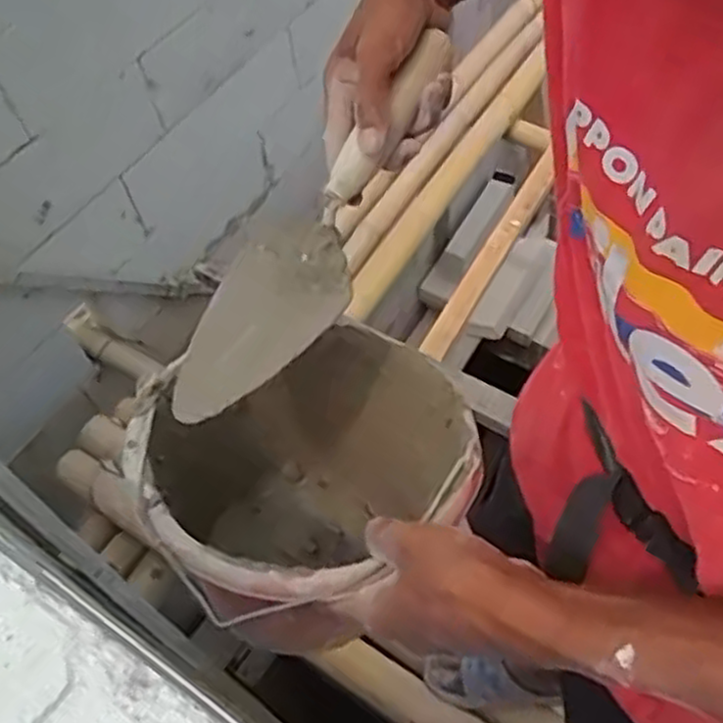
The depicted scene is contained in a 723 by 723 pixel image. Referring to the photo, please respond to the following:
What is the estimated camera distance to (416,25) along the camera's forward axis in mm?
489

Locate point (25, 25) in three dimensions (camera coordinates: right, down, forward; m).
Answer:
(-0.553, -0.552, 1.190)

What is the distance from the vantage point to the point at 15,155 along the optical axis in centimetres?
125.8

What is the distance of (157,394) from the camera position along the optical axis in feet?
1.749

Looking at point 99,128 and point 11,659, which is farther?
point 99,128

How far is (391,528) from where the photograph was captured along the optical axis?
434 mm

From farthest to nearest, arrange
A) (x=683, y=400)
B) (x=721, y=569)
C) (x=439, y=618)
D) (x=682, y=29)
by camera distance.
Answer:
(x=439, y=618) → (x=721, y=569) → (x=683, y=400) → (x=682, y=29)

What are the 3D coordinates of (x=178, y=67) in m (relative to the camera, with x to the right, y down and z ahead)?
(-0.383, -0.617, 1.521)

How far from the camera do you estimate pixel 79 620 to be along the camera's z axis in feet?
0.960

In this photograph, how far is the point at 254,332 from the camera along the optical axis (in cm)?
50.8

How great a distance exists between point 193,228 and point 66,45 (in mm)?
543

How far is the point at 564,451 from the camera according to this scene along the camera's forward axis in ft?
1.608

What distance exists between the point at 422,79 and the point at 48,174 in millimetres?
1053

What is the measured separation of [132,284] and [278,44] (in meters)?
0.669

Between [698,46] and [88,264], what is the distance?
1501mm

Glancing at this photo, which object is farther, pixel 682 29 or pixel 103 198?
pixel 103 198

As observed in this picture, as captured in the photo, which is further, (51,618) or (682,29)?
(51,618)

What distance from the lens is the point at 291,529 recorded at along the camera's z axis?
63.5 centimetres

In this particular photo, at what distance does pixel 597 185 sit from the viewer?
248 mm

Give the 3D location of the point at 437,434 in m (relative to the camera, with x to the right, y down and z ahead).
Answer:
(0.058, 0.055, 0.583)

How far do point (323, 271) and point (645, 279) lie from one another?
31.1 centimetres

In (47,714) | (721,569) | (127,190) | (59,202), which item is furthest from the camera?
(127,190)

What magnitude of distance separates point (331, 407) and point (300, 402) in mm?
27
